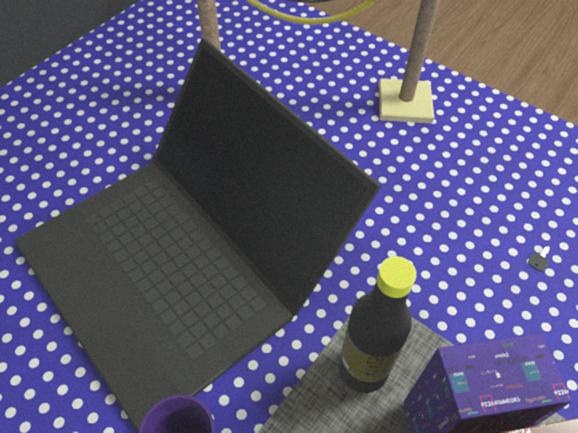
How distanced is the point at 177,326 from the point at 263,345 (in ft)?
0.351

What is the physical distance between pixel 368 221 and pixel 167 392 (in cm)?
35.0

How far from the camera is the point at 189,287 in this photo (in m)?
0.679

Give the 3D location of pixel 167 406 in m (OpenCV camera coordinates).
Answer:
(-0.123, 0.193, 0.542)

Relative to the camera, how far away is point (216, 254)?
2.319 feet

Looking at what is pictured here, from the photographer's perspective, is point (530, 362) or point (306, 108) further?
point (306, 108)

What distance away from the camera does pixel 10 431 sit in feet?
1.932

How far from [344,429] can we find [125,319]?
0.951 ft

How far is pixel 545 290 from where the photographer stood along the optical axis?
2.284 ft

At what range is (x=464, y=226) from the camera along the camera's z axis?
752mm

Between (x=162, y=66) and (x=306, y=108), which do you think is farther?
(x=162, y=66)

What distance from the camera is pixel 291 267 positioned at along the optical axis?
0.652 m

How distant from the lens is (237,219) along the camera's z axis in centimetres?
70.2

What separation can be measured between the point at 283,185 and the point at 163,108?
340mm

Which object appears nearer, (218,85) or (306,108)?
(218,85)

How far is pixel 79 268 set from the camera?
0.694m

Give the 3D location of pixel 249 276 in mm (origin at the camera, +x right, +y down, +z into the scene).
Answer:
(-51, 78, 690)

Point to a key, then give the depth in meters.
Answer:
(539, 260), 0.719 meters

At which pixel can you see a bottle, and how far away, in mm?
[377,328], 490 mm
